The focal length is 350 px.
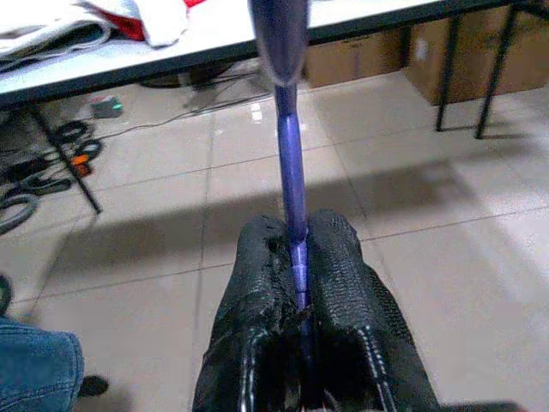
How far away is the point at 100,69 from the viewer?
0.464 metres

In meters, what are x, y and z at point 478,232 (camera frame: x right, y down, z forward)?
(0.601, 0.091, 1.020)

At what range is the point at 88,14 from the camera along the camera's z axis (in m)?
0.524

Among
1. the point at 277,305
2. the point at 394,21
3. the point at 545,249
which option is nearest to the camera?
the point at 277,305

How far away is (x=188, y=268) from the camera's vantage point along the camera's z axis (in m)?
1.111

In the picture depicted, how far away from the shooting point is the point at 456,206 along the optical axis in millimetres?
1109

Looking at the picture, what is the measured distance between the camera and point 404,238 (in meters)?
1.033

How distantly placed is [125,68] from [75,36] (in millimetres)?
170

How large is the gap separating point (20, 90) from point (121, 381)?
72.7 centimetres

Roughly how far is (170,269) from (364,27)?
3.061 feet

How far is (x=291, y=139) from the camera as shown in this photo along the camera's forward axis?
0.083 meters

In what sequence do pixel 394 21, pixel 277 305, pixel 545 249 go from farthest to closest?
1. pixel 545 249
2. pixel 394 21
3. pixel 277 305

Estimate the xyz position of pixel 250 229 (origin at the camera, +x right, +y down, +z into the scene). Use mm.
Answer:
(-5, 6, 78)

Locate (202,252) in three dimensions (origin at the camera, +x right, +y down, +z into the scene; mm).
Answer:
(-237, 169, 1144)

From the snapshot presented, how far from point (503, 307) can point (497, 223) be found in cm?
28.3

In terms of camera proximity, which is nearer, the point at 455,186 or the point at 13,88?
the point at 13,88

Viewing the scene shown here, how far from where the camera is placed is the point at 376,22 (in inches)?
17.71

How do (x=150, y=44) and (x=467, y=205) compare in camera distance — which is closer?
(x=150, y=44)

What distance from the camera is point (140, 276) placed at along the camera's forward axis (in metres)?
1.136

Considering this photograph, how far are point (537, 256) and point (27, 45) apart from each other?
1205mm

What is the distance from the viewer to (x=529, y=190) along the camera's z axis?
1.093 metres

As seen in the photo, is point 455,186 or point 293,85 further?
point 455,186

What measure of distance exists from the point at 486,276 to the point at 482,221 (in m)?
0.198
